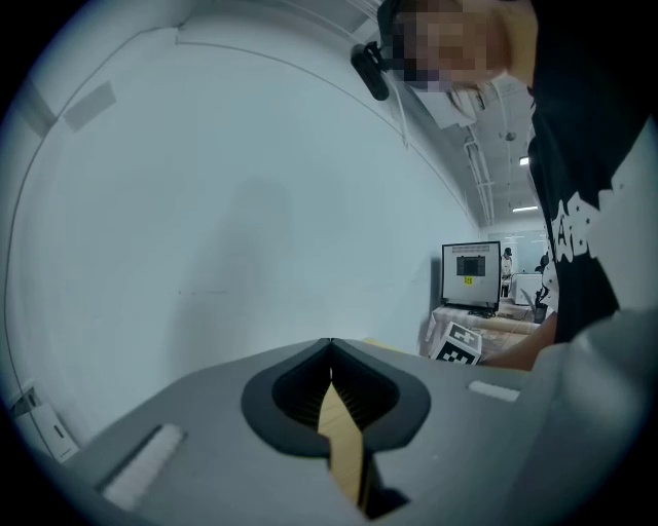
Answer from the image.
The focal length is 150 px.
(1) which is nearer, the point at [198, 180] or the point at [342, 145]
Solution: The point at [198, 180]
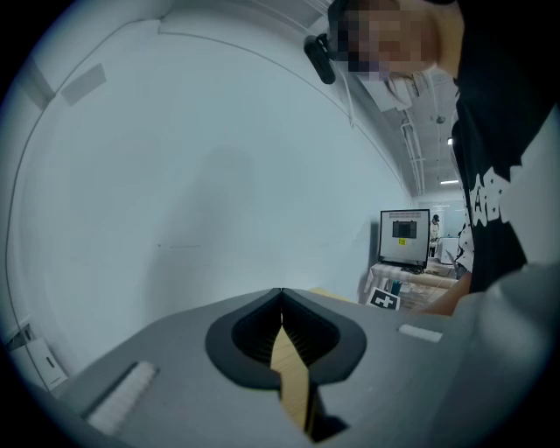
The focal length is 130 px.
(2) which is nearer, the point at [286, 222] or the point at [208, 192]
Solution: The point at [208, 192]
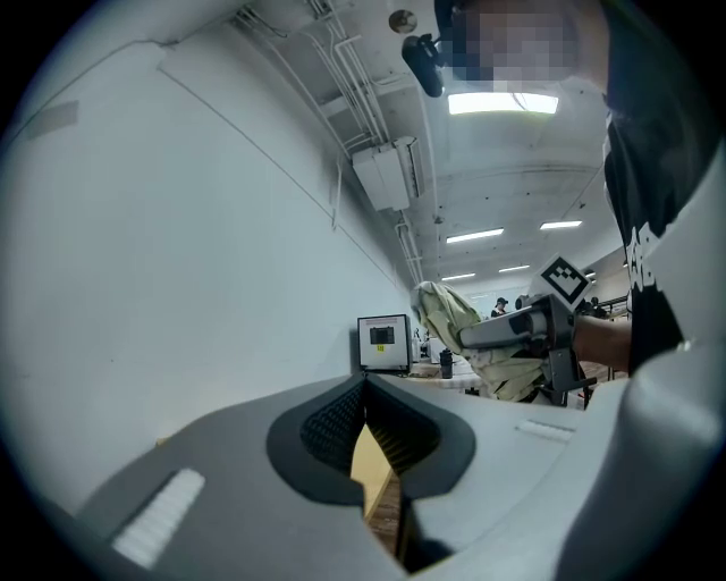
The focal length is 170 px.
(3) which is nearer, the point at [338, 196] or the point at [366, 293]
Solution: The point at [338, 196]
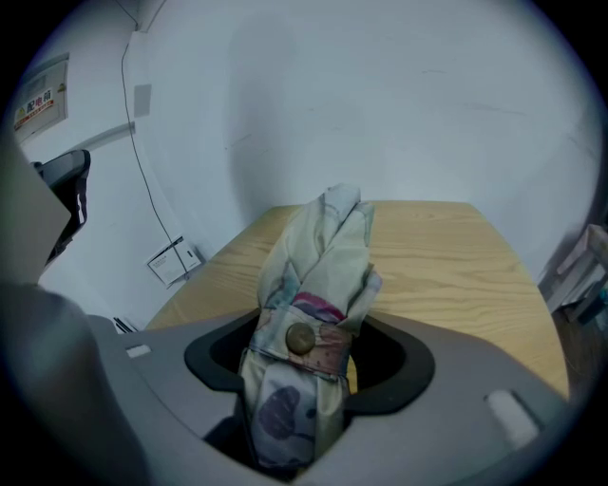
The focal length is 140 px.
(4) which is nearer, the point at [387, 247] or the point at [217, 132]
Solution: The point at [387, 247]
